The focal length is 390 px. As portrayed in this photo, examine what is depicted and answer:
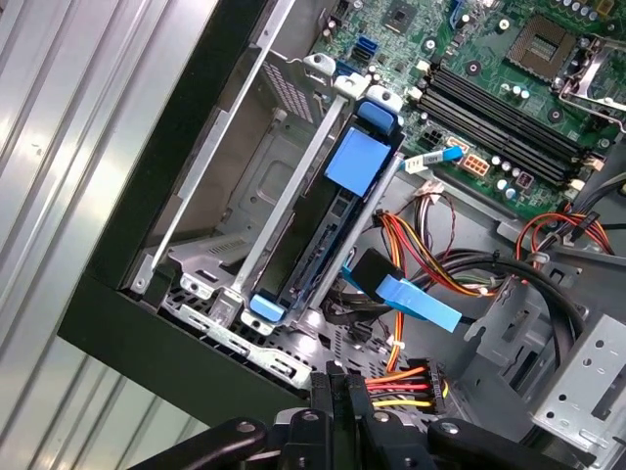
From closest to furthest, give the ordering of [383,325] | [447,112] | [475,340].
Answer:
[475,340] → [447,112] → [383,325]

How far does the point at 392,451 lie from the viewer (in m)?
0.089

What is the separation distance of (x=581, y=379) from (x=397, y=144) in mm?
139

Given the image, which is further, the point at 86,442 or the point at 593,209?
the point at 593,209

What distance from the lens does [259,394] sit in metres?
0.178

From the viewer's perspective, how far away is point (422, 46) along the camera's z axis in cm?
30.7

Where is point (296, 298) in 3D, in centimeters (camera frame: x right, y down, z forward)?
(-0.8, 2.9, 19.5)

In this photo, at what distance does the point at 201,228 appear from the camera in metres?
0.294

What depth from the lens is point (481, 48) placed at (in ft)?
0.997

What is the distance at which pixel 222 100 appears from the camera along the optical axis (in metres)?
0.171

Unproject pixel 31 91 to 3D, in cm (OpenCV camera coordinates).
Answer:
(-26.0, -13.7, 35.4)

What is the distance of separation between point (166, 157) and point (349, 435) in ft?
0.441

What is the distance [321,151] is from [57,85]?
0.305m

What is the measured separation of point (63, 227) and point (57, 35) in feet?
0.573

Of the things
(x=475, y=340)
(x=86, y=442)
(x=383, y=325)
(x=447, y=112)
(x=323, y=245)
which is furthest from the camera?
(x=383, y=325)

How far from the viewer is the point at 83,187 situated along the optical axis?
0.360m

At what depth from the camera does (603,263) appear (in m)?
0.238

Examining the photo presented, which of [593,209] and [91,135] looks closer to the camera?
[593,209]

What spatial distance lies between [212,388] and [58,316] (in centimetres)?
27.9

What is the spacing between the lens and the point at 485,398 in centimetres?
28.4

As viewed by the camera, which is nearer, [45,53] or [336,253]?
[336,253]

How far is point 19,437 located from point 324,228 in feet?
0.700

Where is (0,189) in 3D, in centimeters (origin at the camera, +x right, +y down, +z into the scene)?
(-29.7, -4.8, 36.4)
